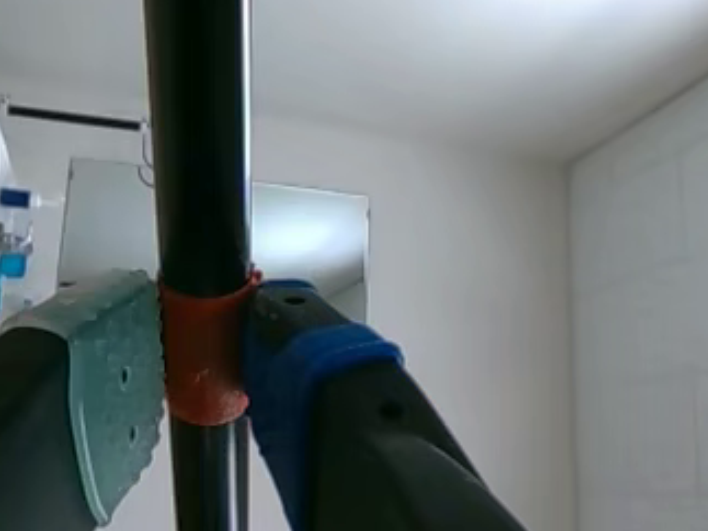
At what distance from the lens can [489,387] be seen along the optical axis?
2732mm

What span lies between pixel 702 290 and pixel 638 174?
1.550 feet

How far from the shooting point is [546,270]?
2.881 meters

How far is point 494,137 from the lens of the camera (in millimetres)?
2778

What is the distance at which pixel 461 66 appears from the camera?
234.7 centimetres

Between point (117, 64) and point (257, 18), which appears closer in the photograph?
point (257, 18)

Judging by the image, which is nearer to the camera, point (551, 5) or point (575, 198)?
point (551, 5)

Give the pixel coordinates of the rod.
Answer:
(193, 23)

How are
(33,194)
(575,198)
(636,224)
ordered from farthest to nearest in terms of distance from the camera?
(575,198), (636,224), (33,194)

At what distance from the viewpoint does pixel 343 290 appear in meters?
2.678

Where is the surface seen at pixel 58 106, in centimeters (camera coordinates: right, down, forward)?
(-87.2, -46.8, 247.0)

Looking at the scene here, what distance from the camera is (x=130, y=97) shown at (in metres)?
2.533

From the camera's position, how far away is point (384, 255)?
8.956 ft

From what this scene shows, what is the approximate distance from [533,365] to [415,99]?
3.043 feet

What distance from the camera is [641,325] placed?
2.513 m

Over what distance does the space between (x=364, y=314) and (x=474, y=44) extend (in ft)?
2.888

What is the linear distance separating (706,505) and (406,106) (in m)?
1.347

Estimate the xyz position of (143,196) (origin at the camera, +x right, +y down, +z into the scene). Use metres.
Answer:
(-0.637, -0.208, 2.557)
